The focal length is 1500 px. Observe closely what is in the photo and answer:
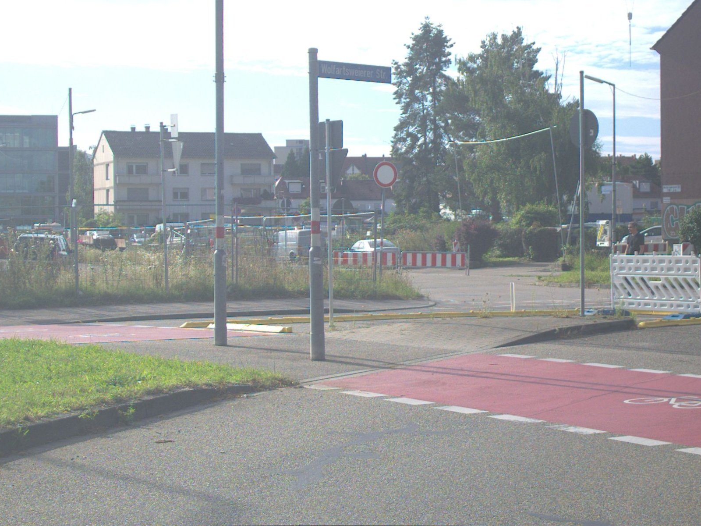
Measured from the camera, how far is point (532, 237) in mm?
71663

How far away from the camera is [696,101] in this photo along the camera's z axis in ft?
212

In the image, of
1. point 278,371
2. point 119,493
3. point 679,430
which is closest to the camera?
point 119,493

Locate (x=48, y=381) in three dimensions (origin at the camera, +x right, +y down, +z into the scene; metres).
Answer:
(-2.71, 1.05, 13.43)

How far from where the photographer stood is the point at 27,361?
15458mm

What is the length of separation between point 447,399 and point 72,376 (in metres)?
3.53

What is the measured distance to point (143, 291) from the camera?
30.0m

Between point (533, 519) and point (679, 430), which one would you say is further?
point (679, 430)

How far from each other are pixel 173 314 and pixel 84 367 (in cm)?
1231

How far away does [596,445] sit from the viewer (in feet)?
36.2

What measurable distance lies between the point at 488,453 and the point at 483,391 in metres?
3.92

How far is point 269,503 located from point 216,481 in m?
0.76

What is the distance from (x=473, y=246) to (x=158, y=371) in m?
54.3

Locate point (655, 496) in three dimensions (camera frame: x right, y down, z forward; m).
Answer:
(1.84, 1.40, 9.11)

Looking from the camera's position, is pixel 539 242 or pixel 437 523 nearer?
pixel 437 523

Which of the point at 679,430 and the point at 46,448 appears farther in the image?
the point at 679,430

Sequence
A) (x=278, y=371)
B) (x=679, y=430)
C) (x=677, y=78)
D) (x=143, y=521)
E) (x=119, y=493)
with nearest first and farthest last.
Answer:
(x=143, y=521) < (x=119, y=493) < (x=679, y=430) < (x=278, y=371) < (x=677, y=78)

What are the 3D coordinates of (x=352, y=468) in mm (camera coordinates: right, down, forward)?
(13, 1323, 9723)

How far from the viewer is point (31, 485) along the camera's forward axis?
29.7 feet

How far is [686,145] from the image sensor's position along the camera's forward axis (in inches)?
2566

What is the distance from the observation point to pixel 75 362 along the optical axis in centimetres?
1567

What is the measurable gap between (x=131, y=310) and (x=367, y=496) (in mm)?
19629

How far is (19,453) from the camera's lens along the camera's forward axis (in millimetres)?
10109
